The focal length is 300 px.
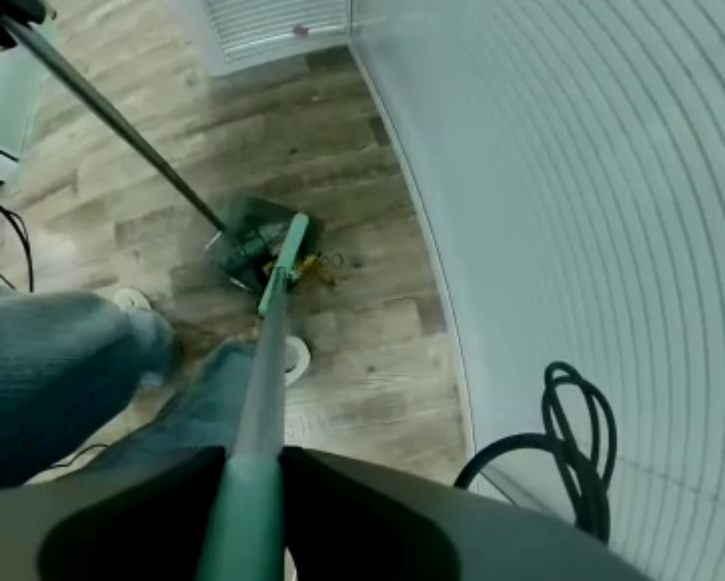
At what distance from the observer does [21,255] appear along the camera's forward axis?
644mm

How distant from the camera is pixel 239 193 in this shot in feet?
2.569

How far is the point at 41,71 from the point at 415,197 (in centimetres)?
182.9

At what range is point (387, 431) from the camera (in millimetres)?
758

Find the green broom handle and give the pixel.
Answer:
[261, 403]

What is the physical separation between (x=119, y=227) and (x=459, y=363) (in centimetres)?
105.3

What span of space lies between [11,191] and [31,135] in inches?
10.92

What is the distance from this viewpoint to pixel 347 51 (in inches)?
35.44

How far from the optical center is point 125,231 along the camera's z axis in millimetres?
720

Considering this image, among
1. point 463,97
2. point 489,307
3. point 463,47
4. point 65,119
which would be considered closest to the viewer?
point 463,47

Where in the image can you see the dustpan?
[251, 247]

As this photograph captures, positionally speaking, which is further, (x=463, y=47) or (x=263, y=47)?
(x=263, y=47)

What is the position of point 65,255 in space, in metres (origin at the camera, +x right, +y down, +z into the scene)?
(-0.954, -0.132, 0.677)

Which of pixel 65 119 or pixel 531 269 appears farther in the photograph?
pixel 65 119

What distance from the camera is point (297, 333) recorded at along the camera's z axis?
75.6cm

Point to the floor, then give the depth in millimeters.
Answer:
(387,373), 776 millimeters

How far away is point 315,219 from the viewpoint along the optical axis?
31.55 inches

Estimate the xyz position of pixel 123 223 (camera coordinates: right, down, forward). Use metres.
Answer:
(-0.712, -0.221, 0.722)

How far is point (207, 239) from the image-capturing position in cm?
75.3

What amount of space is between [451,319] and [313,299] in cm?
35.1
